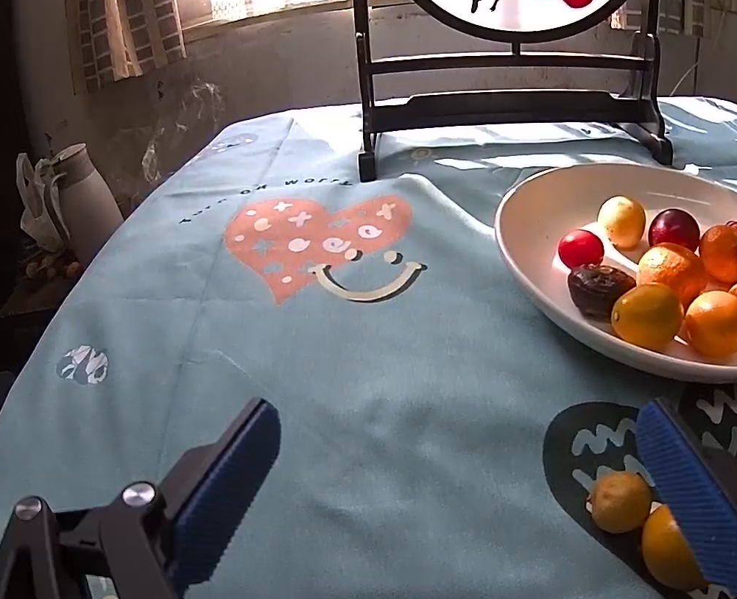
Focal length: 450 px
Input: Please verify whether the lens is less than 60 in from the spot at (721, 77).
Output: Yes
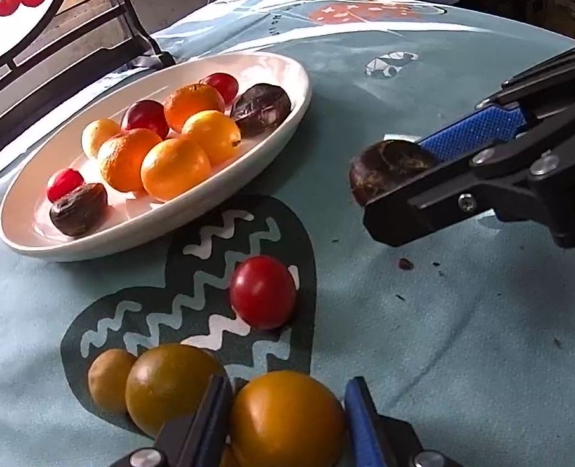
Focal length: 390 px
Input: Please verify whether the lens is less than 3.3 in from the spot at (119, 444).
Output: No
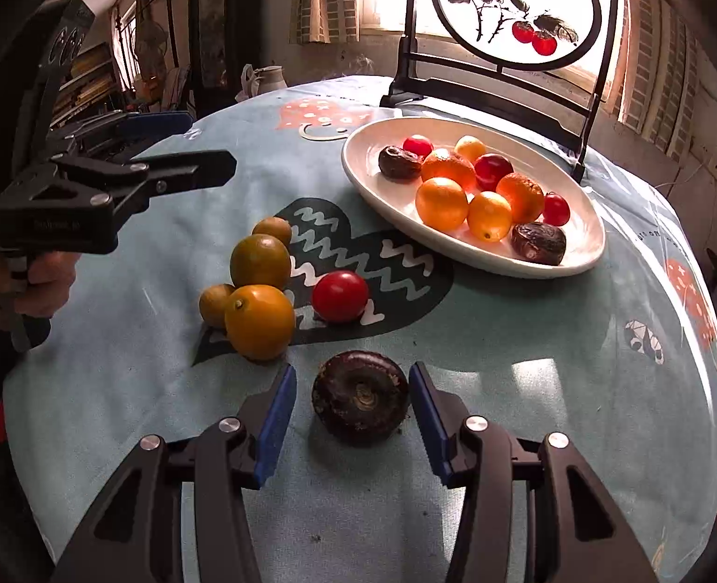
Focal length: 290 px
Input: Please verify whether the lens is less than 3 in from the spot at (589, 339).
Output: No
